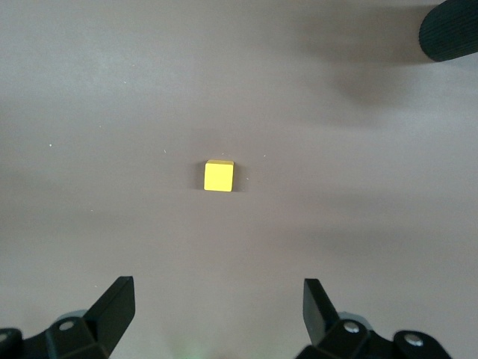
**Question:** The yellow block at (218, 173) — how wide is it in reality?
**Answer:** 4.9cm

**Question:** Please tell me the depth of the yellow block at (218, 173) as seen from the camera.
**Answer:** 51.8cm

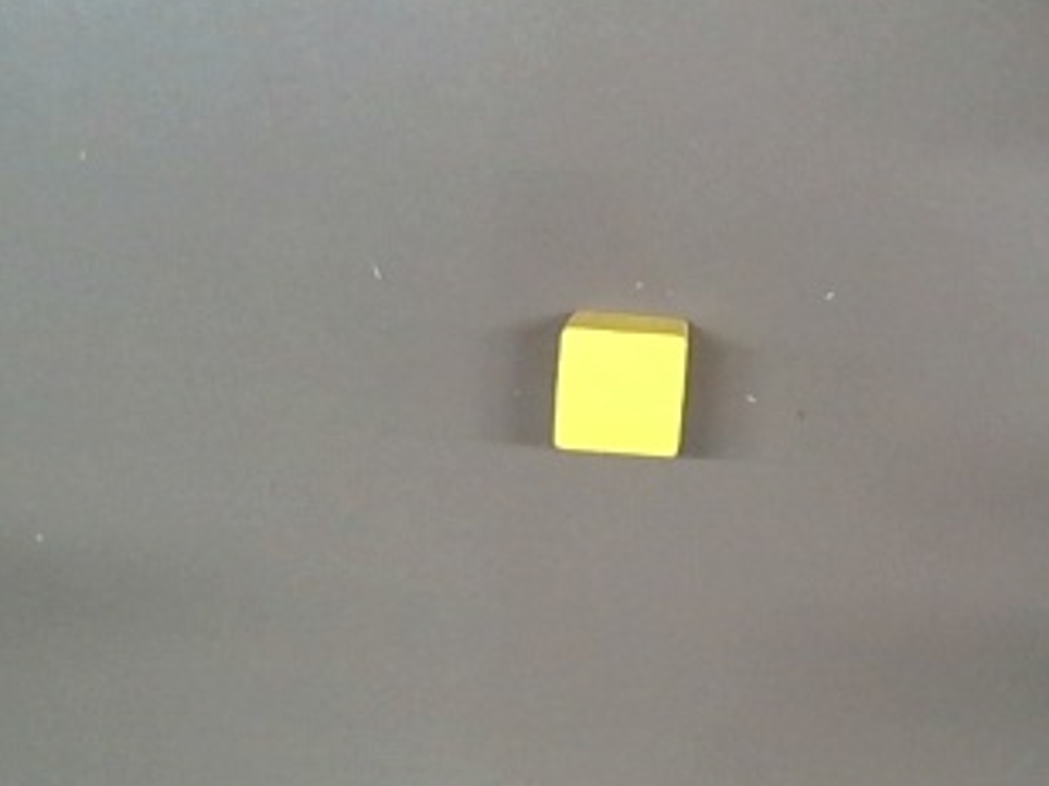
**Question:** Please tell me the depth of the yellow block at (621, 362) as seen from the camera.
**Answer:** 51.8cm

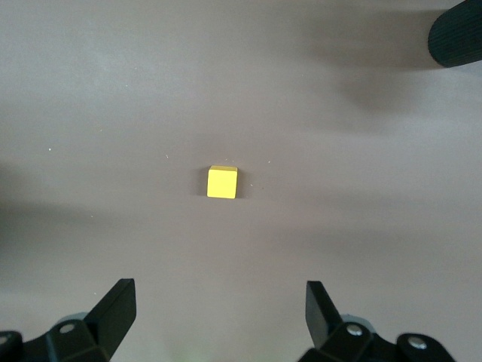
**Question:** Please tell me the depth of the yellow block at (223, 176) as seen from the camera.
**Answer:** 50.8cm

